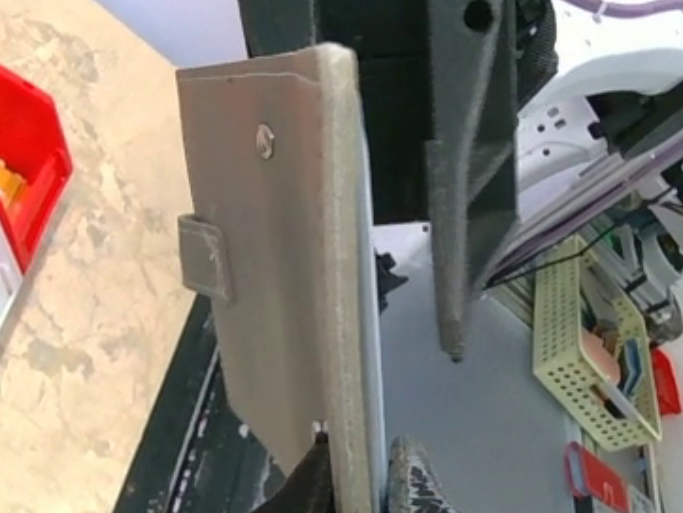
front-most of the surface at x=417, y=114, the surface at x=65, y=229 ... The surface at x=417, y=114.
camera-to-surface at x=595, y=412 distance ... 97.5 cm.
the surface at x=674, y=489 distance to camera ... 291.6 cm.
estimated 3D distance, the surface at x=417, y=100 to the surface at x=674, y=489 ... 321.2 cm.
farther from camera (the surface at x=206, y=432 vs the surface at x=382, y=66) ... The surface at x=206, y=432.
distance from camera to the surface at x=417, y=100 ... 21.0 cm.
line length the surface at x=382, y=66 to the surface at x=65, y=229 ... 45.4 cm.
